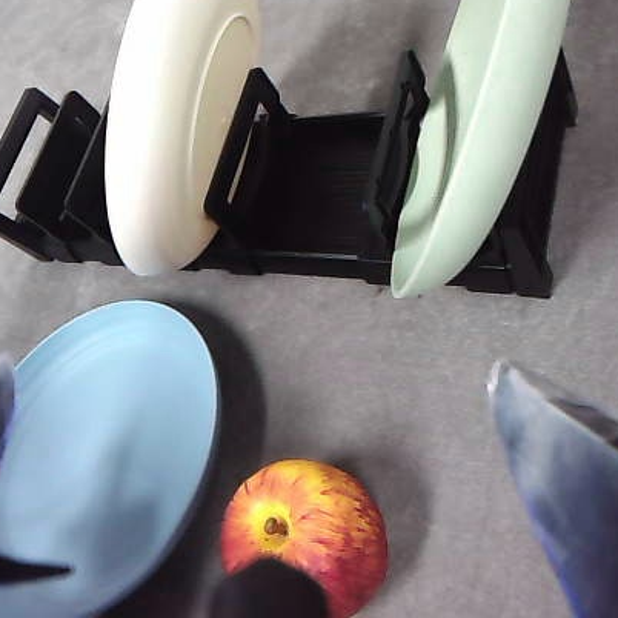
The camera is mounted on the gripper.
If you stood where the camera is, facing the same way, which way, right or left, would you turn your head to look straight at the pale green plate at pixel (492, 82)?
Answer: Right
Which vertical rule-of-thirds line is the cream-white plate at pixel (177, 96) farther from: left or right?
Answer: Right
